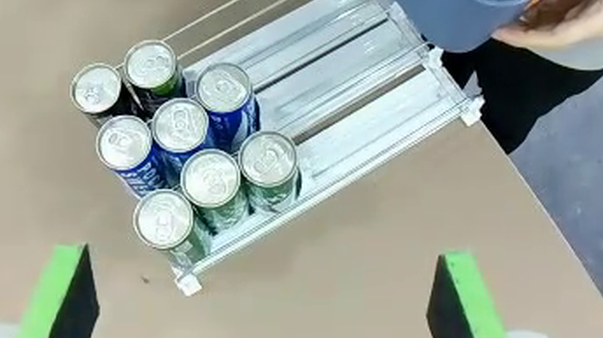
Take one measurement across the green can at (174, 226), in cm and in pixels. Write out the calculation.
Physical span ≈ 4.8 cm
Edges: (145, 244), (193, 215)
Span in pixels = √((193 - 145)² + (244 - 215)²) = 56 px
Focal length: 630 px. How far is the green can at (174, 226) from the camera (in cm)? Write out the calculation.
Depth = focal length × physical span / span in pixels = 630 × 4.8 / 56 = 54.0 cm
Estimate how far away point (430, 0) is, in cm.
44.3
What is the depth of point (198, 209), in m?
0.547
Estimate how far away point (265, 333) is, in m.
0.617
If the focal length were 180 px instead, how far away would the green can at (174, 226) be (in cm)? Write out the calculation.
Depth = focal length × physical span / span in pixels = 180 × 4.8 / 56 = 15.4 cm
